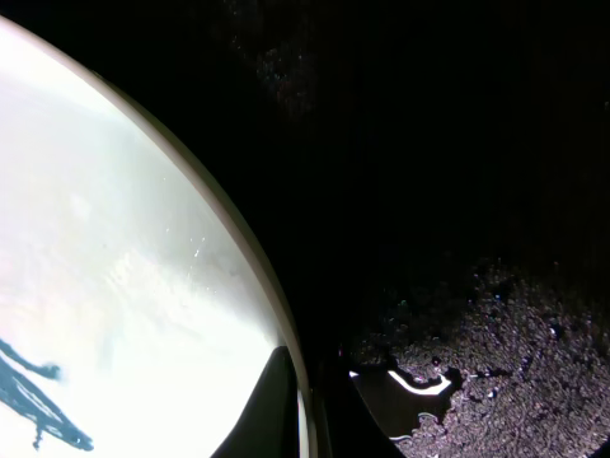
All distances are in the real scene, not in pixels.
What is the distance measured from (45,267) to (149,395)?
0.043 meters

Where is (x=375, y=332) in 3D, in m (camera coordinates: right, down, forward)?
(0.016, 0.023, 0.093)

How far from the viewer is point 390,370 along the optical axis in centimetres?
9.5

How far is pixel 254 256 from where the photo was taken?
0.086 m

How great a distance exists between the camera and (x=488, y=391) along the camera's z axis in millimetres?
91

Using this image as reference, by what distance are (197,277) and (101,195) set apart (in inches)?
1.13

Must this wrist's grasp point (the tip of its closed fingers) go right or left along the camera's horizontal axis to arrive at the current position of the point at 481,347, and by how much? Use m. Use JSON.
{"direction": "right", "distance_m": 0.040}

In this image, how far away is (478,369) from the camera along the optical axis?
9.0cm

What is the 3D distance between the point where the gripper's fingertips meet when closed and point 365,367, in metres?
0.017

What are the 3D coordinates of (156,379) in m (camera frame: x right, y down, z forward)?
(-0.038, 0.039, 0.106)

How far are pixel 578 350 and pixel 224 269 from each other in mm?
74

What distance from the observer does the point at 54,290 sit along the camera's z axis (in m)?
0.105

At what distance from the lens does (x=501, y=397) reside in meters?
0.091

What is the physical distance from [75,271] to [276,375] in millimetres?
59

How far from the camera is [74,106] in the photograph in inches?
3.34

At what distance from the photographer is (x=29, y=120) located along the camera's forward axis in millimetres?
90

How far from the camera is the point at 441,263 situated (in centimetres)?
8.4

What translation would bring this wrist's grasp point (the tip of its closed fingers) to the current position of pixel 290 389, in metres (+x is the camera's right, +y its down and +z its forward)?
(0.000, -0.006, -0.021)

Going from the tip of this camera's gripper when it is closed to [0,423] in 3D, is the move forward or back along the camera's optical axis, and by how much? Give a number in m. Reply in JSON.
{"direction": "forward", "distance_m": 0.036}

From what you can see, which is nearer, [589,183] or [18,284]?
[589,183]

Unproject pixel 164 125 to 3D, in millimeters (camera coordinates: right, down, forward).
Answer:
(-28, -21, 83)
